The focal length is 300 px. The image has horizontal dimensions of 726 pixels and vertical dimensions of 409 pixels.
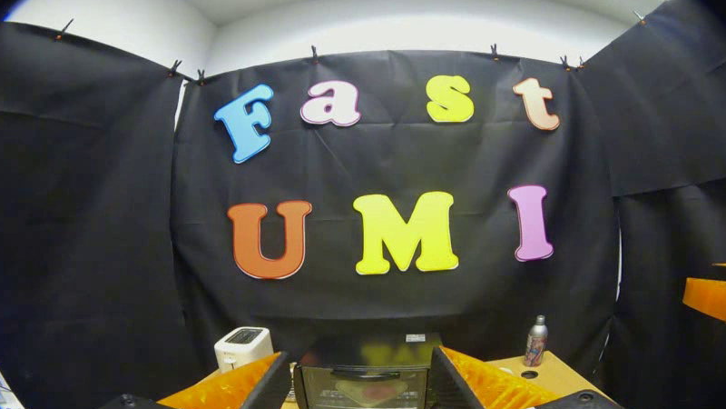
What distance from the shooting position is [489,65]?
0.985 metres

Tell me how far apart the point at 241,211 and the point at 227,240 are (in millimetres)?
127

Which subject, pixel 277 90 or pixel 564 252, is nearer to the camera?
pixel 564 252

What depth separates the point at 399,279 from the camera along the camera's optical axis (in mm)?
861

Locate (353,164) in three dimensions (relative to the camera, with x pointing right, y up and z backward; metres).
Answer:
(-0.032, 0.151, -0.964)

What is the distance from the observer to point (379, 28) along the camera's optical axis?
113.0cm

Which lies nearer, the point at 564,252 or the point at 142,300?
the point at 142,300

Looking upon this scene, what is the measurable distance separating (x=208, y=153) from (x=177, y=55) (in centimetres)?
69.2

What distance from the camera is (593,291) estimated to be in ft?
2.545

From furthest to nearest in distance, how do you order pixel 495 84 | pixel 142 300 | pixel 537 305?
pixel 495 84 > pixel 537 305 > pixel 142 300

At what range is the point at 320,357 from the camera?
520 mm

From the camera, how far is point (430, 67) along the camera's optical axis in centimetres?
101.1

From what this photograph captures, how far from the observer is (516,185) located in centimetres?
89.4

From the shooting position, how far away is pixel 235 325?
2.809ft

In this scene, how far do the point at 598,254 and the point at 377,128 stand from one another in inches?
38.42

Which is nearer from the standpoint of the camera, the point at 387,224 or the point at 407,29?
the point at 387,224

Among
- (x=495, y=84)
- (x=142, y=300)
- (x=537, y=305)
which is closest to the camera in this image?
(x=142, y=300)

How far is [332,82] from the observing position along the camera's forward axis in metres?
1.021

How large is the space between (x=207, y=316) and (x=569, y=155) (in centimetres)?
150.7

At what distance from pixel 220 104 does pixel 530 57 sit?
1360mm

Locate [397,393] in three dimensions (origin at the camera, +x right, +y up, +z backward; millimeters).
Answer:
(67, -410, -447)

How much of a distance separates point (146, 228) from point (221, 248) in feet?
0.946

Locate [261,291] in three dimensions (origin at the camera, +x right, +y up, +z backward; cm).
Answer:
(-33.8, -32.1, -88.1)
